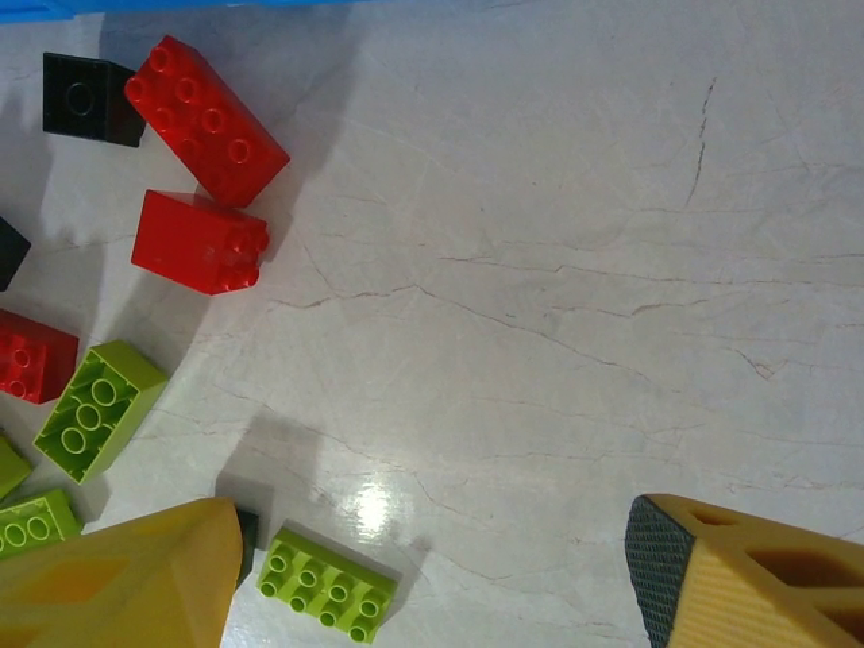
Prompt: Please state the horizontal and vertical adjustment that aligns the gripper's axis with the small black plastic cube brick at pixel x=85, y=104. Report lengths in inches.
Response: 5.7 to the left, 2.3 up

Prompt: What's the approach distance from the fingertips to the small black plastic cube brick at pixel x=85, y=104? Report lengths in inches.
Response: 6.6

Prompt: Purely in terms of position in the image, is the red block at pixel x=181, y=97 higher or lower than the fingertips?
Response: higher

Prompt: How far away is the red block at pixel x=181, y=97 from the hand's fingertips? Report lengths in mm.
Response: 197

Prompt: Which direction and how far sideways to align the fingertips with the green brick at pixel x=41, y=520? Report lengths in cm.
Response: 20.3 to the left

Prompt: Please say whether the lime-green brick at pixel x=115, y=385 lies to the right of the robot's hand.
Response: no

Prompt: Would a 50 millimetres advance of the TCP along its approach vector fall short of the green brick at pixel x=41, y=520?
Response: yes

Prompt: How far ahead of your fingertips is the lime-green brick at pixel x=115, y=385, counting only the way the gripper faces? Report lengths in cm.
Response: 13.6

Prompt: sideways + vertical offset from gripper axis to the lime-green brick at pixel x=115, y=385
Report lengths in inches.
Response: 5.7 to the left, 2.3 down

